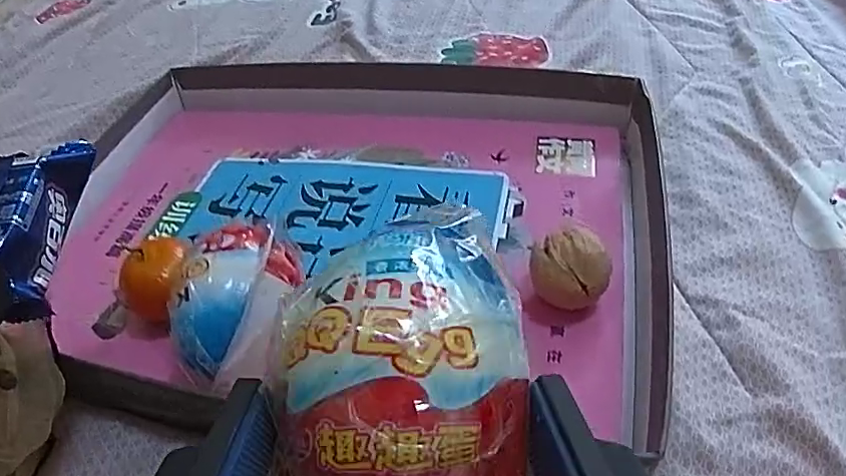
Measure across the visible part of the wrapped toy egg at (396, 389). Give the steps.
True size ≈ 4.7 cm
Edges: (272, 387), (528, 393)
Size in the image = √((528 - 272)² + (393 - 387)²) = 256 px
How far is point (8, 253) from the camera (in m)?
0.154
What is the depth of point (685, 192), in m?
0.285
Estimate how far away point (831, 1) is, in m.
0.418
